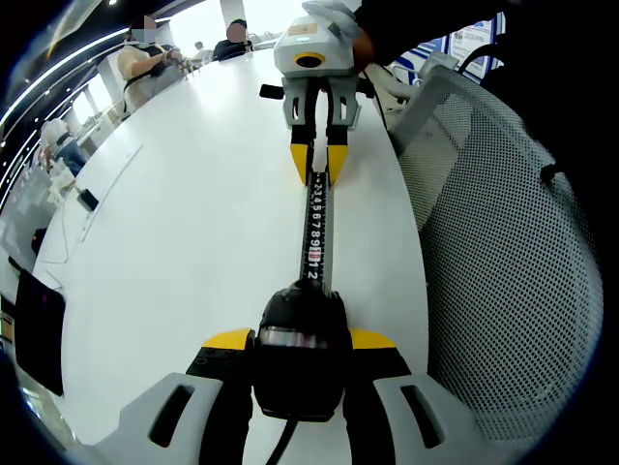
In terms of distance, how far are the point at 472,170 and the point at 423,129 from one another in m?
0.120

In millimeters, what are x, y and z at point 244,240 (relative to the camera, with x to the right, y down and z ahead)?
(-65, 6, 214)

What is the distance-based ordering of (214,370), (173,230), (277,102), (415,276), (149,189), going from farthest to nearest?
(277,102)
(149,189)
(173,230)
(415,276)
(214,370)

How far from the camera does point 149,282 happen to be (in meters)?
0.193

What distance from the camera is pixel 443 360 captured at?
0.461 ft

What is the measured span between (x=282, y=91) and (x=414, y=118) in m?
0.203

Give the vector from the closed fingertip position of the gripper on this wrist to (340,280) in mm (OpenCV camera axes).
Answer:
(30, -17, 70)

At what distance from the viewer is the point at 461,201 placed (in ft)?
0.590

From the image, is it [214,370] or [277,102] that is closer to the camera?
[214,370]

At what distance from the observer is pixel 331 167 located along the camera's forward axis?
22.0 cm

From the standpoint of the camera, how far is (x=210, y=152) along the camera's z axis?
31.4 cm

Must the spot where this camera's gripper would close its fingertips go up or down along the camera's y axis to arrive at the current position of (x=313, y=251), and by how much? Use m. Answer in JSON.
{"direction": "up", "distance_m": 0.043}

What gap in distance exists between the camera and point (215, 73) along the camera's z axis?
0.779 m

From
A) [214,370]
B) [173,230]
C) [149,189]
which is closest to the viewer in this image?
[214,370]

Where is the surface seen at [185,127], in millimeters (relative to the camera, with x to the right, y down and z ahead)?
(-302, -272, 401)

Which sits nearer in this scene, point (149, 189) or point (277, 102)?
point (149, 189)

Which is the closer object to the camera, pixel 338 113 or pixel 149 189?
pixel 338 113

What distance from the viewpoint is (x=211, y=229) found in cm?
22.6

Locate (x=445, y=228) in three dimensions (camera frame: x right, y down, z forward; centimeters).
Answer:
(16.4, -0.8, 19.8)

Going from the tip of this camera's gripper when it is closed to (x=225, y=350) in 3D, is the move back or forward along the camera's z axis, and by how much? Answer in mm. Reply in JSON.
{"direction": "back", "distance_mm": 36}

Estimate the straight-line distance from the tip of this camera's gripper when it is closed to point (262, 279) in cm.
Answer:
8.8

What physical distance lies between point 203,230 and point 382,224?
207 mm

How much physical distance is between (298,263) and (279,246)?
0.093 ft

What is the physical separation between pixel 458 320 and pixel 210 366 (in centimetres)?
20.9

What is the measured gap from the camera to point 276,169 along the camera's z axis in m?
0.270

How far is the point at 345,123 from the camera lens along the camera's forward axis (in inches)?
7.66

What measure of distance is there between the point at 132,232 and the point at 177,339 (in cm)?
19.7
